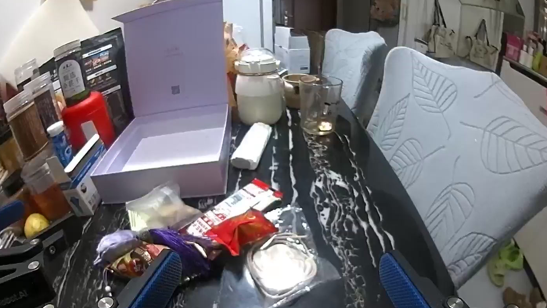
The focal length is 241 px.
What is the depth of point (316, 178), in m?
0.372
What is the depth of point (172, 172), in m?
0.311
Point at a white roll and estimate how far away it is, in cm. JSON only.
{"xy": [251, 146], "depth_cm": 41.5}
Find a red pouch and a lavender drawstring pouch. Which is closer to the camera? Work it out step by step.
Red pouch: at (247, 227), depth ≈ 25.3 cm
Lavender drawstring pouch: at (115, 241), depth ≈ 20.2 cm
Comparison: 20.2 < 25.3
Closer to the camera: lavender drawstring pouch
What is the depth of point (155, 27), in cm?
37.1
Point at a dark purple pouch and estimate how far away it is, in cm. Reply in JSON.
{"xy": [180, 243], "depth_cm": 22.5}
